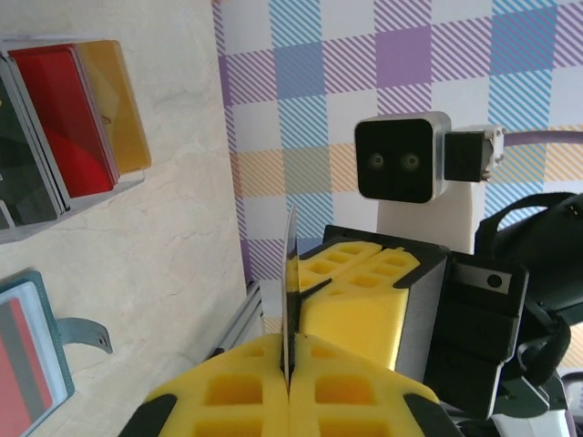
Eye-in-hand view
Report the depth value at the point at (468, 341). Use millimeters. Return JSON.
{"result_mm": 158}
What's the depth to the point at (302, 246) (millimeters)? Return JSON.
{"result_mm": 713}
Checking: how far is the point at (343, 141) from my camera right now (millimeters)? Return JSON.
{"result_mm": 648}
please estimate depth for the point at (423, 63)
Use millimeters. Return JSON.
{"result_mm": 589}
